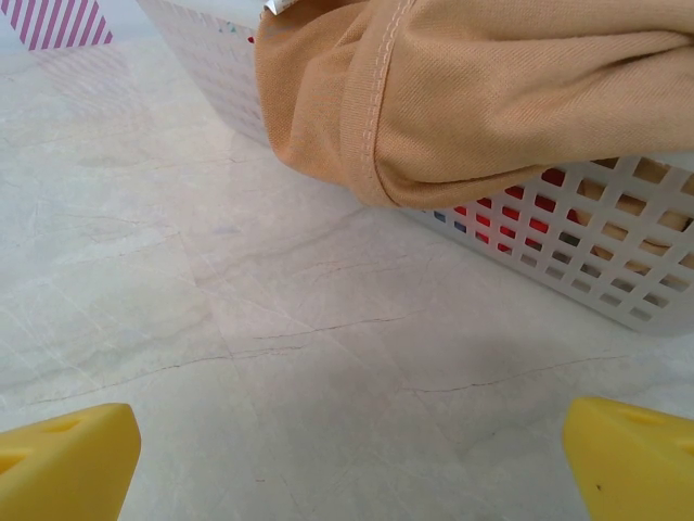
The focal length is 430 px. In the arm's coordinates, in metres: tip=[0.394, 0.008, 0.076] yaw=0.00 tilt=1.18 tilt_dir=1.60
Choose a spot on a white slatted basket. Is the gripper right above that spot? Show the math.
White slatted basket: at (607, 261)
Spot straight below the gripper: (360, 494)
Gap right in the image ≈ 0.090 m
Gap up in the image ≈ 0.063 m
Image right, in the arm's axes = (cos(yaw), sin(yaw)) = (cos(0.00), sin(0.00)) = (1.000, 0.000)
Image up, in the arm's axes = (-sin(yaw), cos(yaw)) = (0.000, 1.000)
Move = gap right × image right + gap up × image up = 0.090 × (1.000, 0.000) + 0.063 × (0.000, 1.000) = (0.090, 0.063) m
Target = tip + move = (0.394, 0.008) + (0.090, 0.063) = (0.484, 0.071) m
Distance to move = √(0.090² + 0.063²) = 0.110 m
Lined up (within 0.02 m)? 0.110 ≥ 0.02, so no
